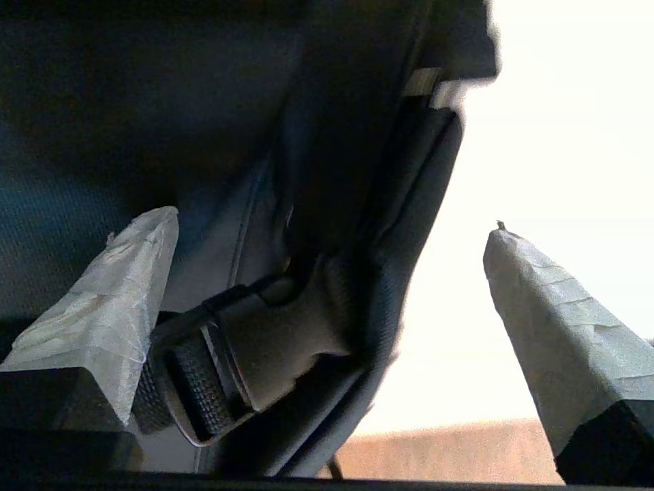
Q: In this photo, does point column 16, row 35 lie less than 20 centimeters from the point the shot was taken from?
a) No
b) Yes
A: b
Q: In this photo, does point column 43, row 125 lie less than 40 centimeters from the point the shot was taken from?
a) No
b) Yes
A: b
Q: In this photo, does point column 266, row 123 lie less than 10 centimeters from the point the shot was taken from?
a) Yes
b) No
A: b
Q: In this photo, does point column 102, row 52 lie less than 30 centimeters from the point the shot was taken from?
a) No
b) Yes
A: b
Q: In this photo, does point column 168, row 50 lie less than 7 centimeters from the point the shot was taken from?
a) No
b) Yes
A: a
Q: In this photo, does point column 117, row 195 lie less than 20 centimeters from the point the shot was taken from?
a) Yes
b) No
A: a
